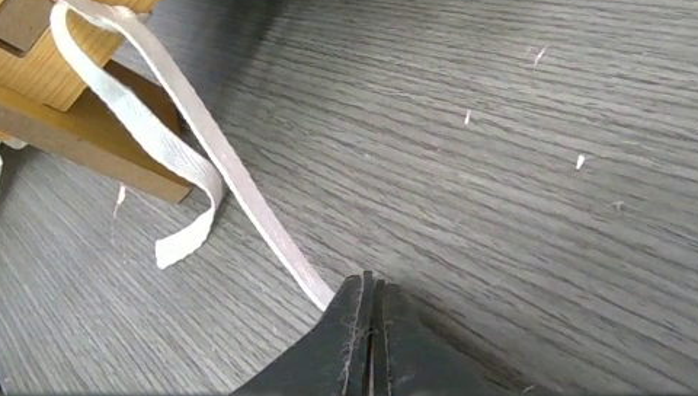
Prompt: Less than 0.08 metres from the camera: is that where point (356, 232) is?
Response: no

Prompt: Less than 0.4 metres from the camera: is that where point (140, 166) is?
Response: yes

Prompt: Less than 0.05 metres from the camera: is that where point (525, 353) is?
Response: no

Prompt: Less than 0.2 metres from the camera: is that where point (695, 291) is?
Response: yes

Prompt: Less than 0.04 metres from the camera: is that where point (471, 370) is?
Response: no

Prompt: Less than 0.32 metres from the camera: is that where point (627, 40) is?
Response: yes

